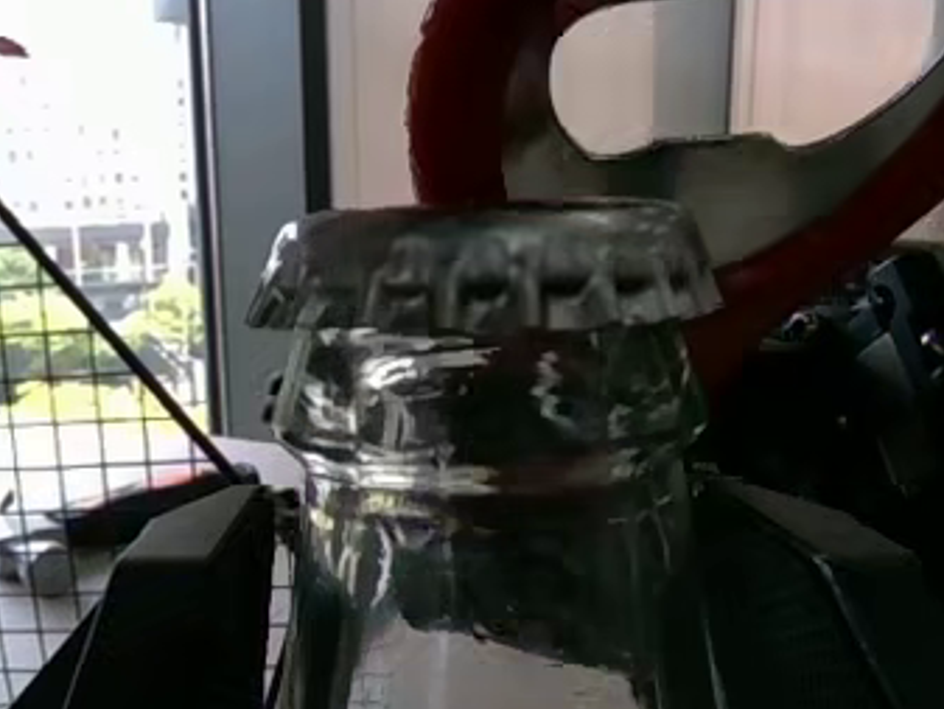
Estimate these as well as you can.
> Need the crimped metal cap's length. I need it in inches.
close to 1.3 inches
> Checking: how far is the crimped metal cap from my camera right now? I need it in inches.
It's about 3.0 inches away.
